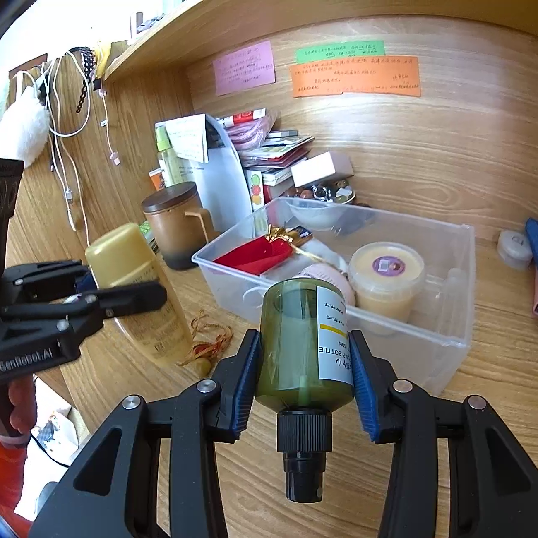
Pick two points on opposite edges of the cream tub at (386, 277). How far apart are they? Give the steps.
True size ≈ 6.5 cm
Opposite edges: (348, 265), (421, 290)
Apparent size = √((421 − 348)² + (290 − 265)²) = 77 px
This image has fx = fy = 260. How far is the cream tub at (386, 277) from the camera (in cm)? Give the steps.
Depth = focal length × true size ÷ apparent size = 260 × 6.5 ÷ 77 = 21.9 cm
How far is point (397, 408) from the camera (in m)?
0.069
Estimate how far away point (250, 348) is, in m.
0.097
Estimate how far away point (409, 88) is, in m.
0.267
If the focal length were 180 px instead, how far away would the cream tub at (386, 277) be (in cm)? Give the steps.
Depth = focal length × true size ÷ apparent size = 180 × 6.5 ÷ 77 = 15.2 cm
